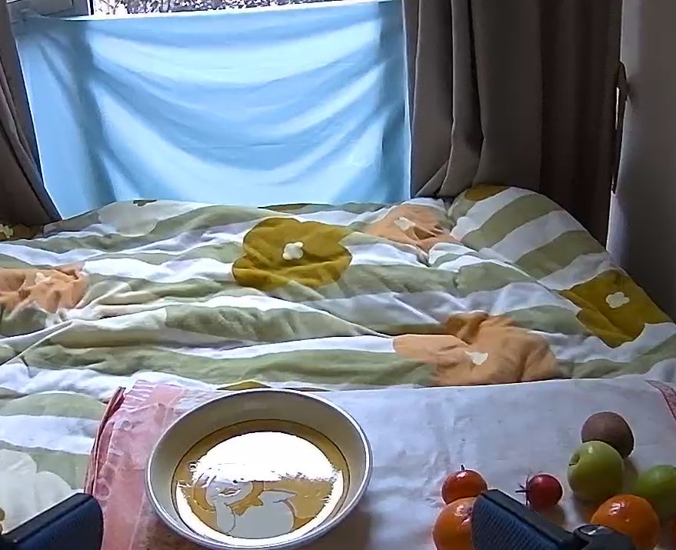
| the surface at (19, 297) observed depth | 43.6 inches |
| the surface at (368, 510) z distance from camera | 18.3 inches |
| depth reading for the surface at (459, 264) | 46.8 inches |
| front-most of the surface at (172, 103), the surface at (437, 381) | the surface at (437, 381) |
| dist the surface at (19, 297) to the surface at (459, 264) | 37.2 inches |
| the surface at (409, 528) camera distance | 17.5 inches |
